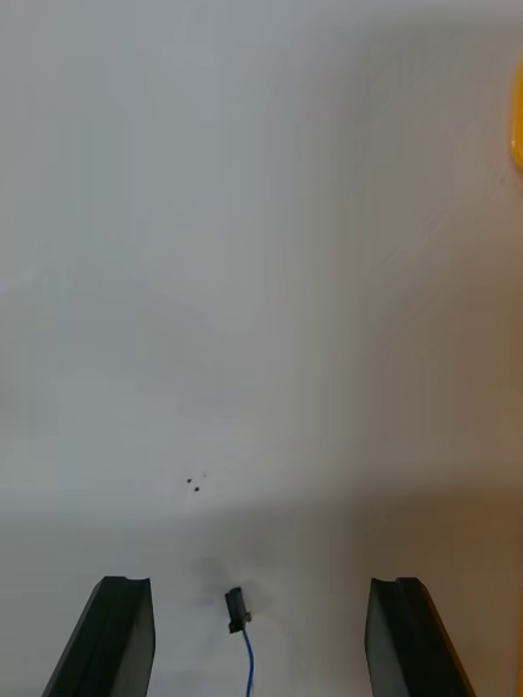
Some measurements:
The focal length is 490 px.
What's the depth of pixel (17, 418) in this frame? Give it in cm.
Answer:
13.3 cm
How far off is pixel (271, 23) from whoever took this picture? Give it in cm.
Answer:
12.2 cm
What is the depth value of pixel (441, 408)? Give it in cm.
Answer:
13.9 cm
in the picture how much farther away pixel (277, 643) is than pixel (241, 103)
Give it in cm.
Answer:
2.3 cm
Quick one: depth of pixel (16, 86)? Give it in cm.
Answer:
12.0 cm
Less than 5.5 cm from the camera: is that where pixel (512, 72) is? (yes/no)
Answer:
no
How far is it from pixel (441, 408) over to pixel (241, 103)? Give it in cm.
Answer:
9.9 cm
